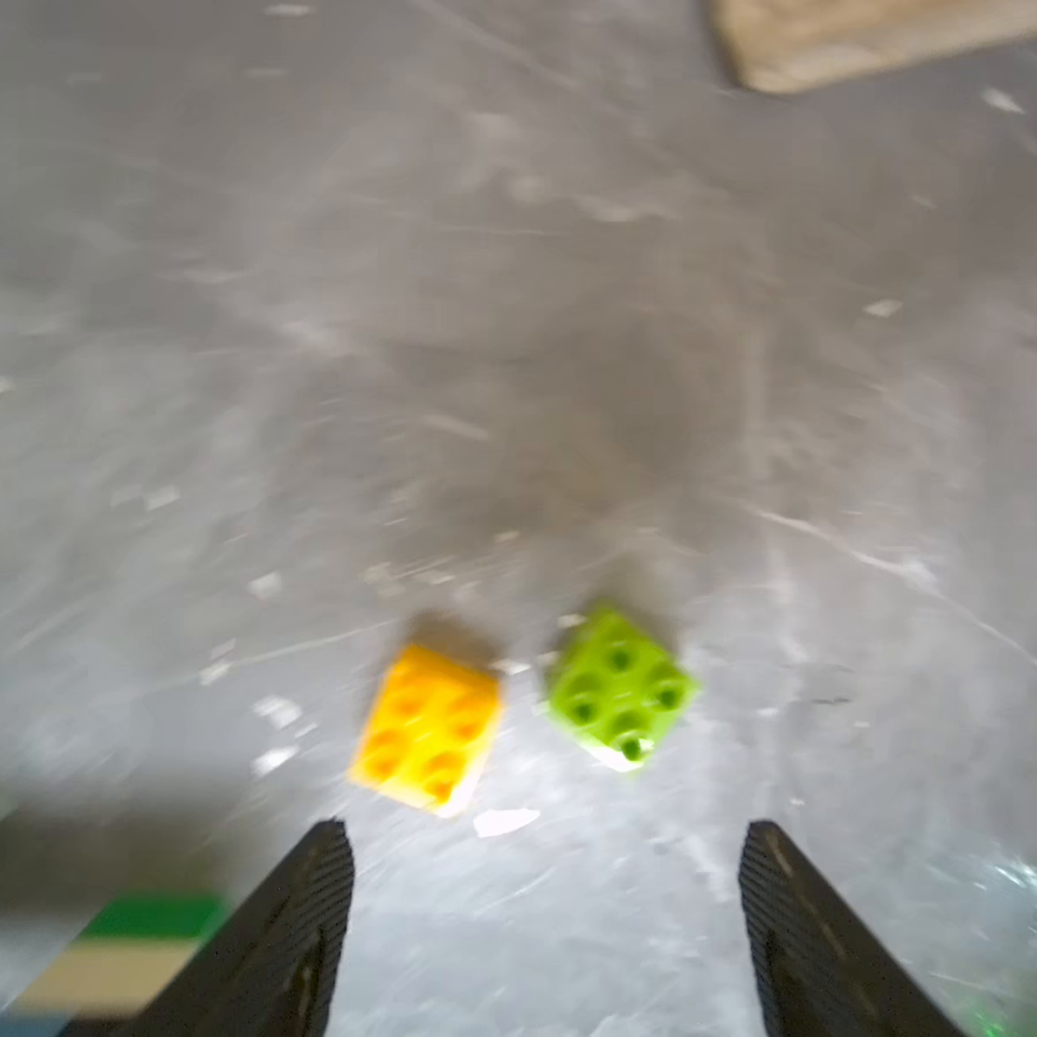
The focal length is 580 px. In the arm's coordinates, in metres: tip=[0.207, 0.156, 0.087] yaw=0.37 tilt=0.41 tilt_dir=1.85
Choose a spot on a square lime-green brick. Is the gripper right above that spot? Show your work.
Square lime-green brick: at (622, 693)
Where the gripper would land: (528, 675)
Offset right in the image ~ 0.025 m
Offset up in the image ~ 0.002 m
Image right, in the arm's axes = (cos(yaw), sin(yaw)) = (cos(0.37), sin(0.37)) = (0.932, 0.362)
Image up, in the arm's axes = (-sin(yaw), cos(yaw)) = (-0.362, 0.932)
Move = offset right * image right + offset up * image up = 0.025 * (0.932, 0.362) + 0.002 * (-0.362, 0.932) = (0.023, 0.011) m
Target = tip + move = (0.207, 0.156) + (0.023, 0.011) = (0.230, 0.167) m
Distance to move = sqrt(0.023**2 + 0.011**2) = 0.025 m
Lined up (within 0.02 m)? 0.025 >= 0.02, so no
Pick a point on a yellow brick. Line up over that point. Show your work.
Yellow brick: at (426, 740)
Where the gripper would land: (528, 675)
Offset right in the image ~ -0.028 m
Offset up in the image ~ -0.009 m
Image right, in the arm's axes = (cos(yaw), sin(yaw)) = (cos(0.37), sin(0.37)) = (0.932, 0.362)
Image up, in the arm's axes = (-sin(yaw), cos(yaw)) = (-0.362, 0.932)
Move = offset right * image right + offset up * image up = -0.028 * (0.932, 0.362) + (-0.009) * (-0.362, 0.932) = (-0.023, -0.019) m
Target = tip + move = (0.207, 0.156) + (-0.023, -0.019) = (0.184, 0.137) m
Distance to move = sqrt((-0.023)**2 + (-0.019)**2) = 0.030 m
Already lined up (within 0.02 m)? 0.030 >= 0.02, so no
